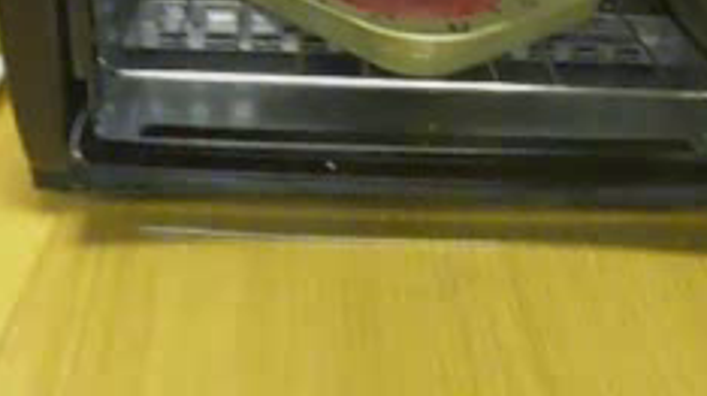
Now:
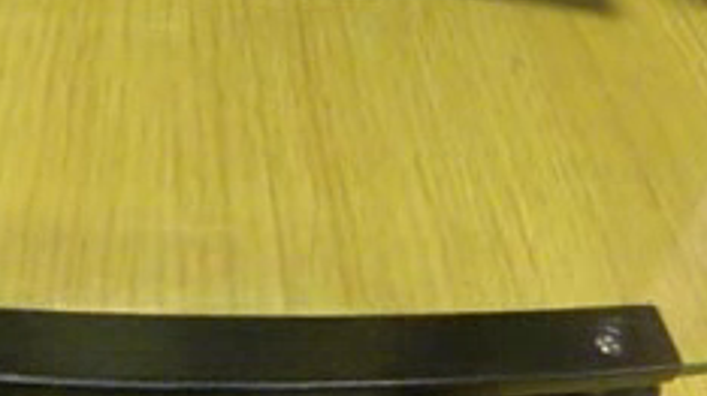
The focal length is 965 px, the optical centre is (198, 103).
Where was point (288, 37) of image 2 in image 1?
[509, 286]
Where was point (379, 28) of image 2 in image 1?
[572, 277]
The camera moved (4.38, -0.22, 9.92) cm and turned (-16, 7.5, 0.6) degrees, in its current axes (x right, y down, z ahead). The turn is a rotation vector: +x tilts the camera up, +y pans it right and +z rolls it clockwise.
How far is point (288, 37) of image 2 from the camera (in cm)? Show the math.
Match in image 1: (509, 286)
Lens distortion: too large to triangulate
Depth: about 24.4 cm
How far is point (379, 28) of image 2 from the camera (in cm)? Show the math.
Match in image 1: (572, 277)
Lens distortion: too large to triangulate
Depth: about 24.8 cm
